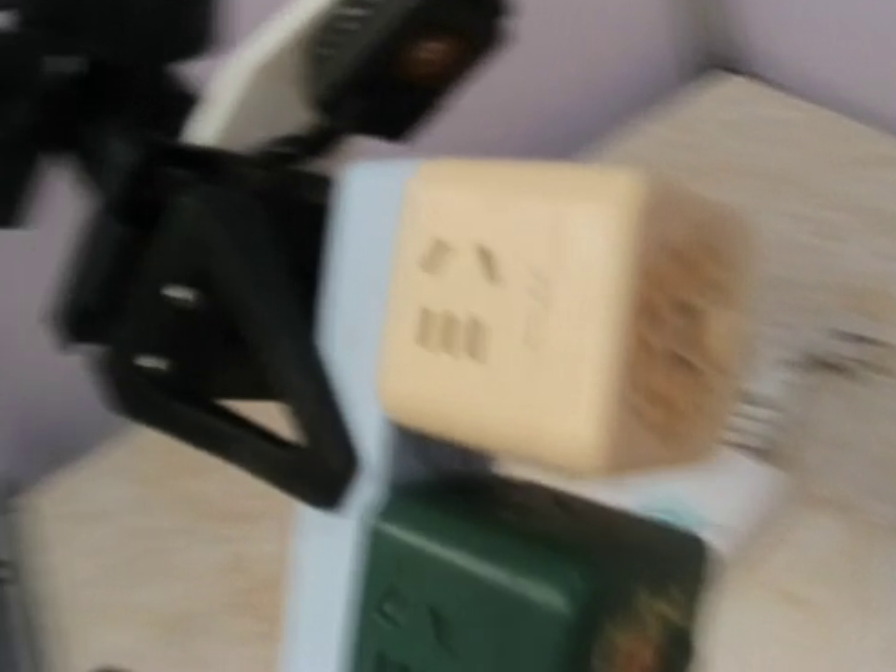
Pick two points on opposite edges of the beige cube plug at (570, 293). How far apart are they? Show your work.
Physical size ≈ 5.2 cm
Edge pixels: (552, 467), (584, 164)
Size in the image = √((584 - 552)² + (467 - 164)²) = 305 px
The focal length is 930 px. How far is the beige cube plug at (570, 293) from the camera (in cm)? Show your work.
Distance from the camera = focal length · physical size / size in the image = 930 · 5.2 / 305 = 15.9 cm
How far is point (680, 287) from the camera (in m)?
0.16
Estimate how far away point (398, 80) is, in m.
0.23
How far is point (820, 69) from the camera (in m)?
0.78
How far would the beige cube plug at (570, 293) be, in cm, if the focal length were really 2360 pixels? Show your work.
Distance from the camera = focal length · physical size / size in the image = 2360 · 5.2 / 305 = 40.2 cm
